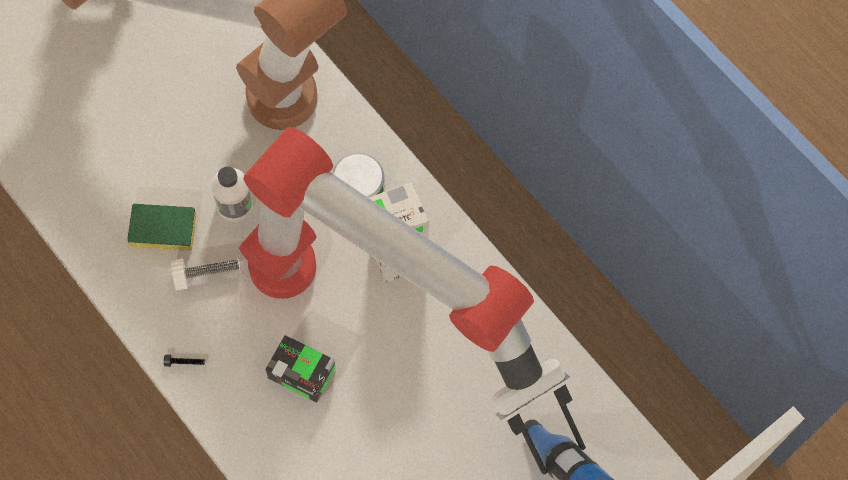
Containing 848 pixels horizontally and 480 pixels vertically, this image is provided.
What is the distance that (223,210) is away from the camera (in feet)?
7.93

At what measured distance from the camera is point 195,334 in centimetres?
238.3

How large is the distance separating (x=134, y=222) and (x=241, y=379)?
31.0cm

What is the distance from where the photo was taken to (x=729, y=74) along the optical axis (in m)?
2.15

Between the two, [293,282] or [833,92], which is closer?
[293,282]

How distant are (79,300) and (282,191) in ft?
3.99

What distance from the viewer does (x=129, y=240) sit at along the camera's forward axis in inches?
94.94

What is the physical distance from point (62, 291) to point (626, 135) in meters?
1.21

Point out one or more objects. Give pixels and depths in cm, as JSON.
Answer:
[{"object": "sponge", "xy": [162, 227], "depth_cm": 242.0}, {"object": "bottle", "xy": [563, 456], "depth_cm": 218.0}]

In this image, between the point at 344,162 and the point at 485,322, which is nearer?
the point at 485,322

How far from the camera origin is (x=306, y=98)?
2.50 meters

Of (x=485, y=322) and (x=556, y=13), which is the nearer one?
(x=485, y=322)

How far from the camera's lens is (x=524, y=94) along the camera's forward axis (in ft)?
9.29

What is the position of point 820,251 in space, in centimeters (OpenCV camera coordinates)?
(58.5, 1.7, 224.0)

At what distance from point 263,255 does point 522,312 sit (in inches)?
16.72

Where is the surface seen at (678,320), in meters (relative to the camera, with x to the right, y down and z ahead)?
(0.485, 0.153, 2.893)

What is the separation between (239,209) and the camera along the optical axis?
7.917ft

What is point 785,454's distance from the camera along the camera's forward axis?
286.2cm
